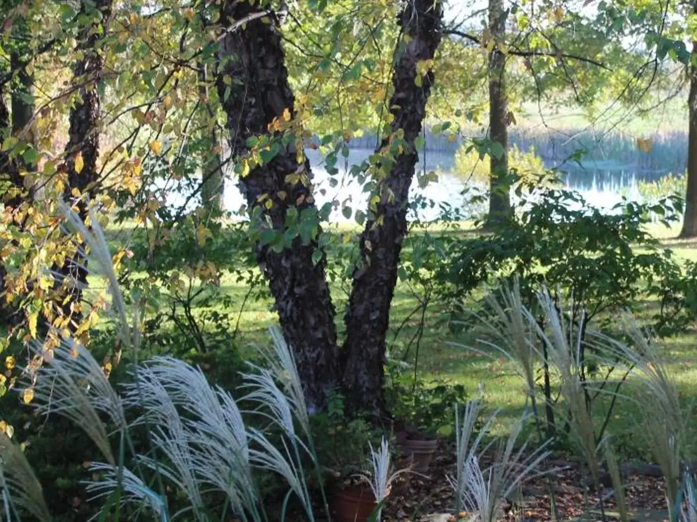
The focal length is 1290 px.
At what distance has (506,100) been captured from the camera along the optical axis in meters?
10.7

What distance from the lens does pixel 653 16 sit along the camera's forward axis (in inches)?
217

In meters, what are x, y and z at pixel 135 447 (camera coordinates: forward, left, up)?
(6.63, 1.07, -0.95)

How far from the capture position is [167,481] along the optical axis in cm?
571

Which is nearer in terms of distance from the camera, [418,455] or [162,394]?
[162,394]

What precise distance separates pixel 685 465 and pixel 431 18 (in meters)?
4.06

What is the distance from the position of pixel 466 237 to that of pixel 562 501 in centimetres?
393

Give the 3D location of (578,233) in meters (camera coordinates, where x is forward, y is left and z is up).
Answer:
(7.64, -1.38, 0.17)

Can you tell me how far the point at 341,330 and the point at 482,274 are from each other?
4520mm

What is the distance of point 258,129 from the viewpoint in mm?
6933

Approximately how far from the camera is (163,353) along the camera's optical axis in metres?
7.72

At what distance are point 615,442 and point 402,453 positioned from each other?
158cm

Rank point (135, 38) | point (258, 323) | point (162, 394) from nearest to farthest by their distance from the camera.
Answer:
point (162, 394)
point (135, 38)
point (258, 323)

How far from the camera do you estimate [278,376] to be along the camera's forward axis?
3.16 metres

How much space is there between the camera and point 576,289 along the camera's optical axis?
7.64m

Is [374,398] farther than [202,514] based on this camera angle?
Yes

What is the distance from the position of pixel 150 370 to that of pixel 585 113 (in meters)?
5.48

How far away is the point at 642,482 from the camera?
7.62 m

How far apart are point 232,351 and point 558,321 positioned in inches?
217

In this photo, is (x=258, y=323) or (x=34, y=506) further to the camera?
(x=258, y=323)

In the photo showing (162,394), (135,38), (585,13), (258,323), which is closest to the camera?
(162,394)

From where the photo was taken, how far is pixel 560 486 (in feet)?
24.3

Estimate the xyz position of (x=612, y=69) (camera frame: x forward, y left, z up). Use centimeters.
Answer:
(1208, -251, 183)
